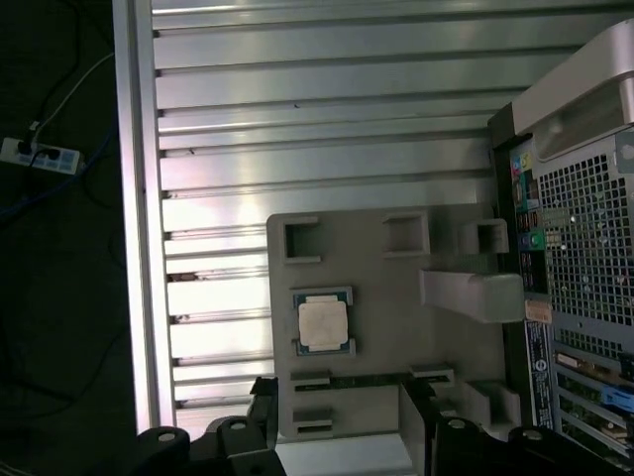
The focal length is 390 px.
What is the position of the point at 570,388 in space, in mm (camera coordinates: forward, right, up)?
(326, 213, -122)

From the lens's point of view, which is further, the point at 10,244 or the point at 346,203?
the point at 10,244

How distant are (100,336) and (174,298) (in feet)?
3.088

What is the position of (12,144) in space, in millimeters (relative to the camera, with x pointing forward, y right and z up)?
(1131, -889, 288)

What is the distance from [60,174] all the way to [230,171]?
102.1 cm

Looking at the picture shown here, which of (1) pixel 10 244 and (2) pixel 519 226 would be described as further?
(1) pixel 10 244

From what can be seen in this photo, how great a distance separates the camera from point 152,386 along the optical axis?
1.189 ft

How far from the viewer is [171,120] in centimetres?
37.2

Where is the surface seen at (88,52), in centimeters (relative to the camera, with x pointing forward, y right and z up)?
(116.0, -68.4, 57.1)

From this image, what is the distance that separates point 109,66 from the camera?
3.809 ft

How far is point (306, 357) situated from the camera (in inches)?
14.12

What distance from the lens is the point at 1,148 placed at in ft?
3.711

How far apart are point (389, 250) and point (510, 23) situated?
0.255m

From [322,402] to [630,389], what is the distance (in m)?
0.230

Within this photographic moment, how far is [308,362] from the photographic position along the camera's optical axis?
0.360 metres

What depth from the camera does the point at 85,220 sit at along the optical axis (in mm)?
1138

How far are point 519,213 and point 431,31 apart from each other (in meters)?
0.196

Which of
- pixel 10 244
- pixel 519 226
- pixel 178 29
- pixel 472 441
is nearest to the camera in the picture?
pixel 472 441

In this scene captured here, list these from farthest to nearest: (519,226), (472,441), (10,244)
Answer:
(10,244) > (519,226) > (472,441)

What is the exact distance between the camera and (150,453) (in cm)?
9.2

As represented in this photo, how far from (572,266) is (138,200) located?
0.371m

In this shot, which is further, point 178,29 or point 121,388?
point 121,388

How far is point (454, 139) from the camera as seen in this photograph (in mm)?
378
